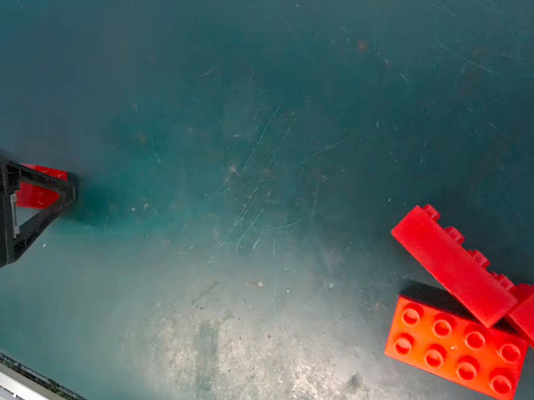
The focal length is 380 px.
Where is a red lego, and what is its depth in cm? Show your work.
Position in the image: (473, 354)
Endpoints: (445, 378), (466, 317)
Size in the image = √((466 − 445)² + (378 − 317)²) = 65 px
Actual size ≈ 3.2 cm
Depth = focal length × actual size / size in the image = 380 × 3.2 / 65 = 18.7 cm
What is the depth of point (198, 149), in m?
0.285
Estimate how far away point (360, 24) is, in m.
0.253
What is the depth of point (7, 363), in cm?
33.1
